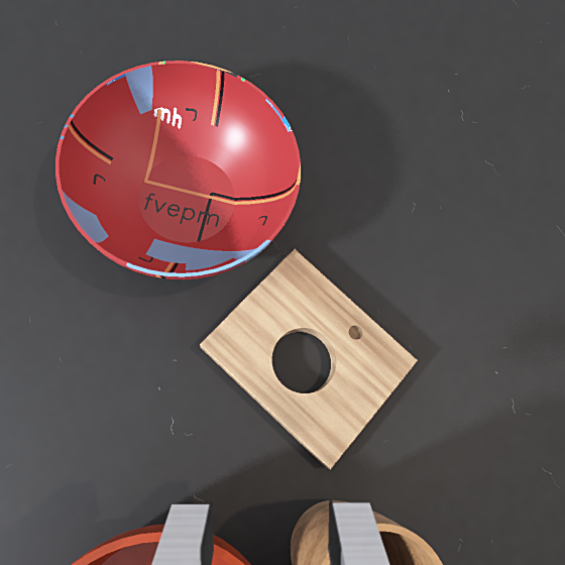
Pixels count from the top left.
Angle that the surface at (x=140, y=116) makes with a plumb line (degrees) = 41
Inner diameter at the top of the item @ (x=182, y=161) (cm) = 11.7
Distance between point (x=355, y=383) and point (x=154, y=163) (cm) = 17.0
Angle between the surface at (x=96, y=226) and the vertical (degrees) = 33
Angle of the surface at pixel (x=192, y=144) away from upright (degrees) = 57
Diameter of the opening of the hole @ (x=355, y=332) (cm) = 0.8
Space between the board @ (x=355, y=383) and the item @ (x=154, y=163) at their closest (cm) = 1.8
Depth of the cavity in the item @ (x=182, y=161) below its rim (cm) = 4.1
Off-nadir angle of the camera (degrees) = 17
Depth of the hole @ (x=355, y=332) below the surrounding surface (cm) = 0.4
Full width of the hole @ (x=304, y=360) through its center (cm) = 3.5
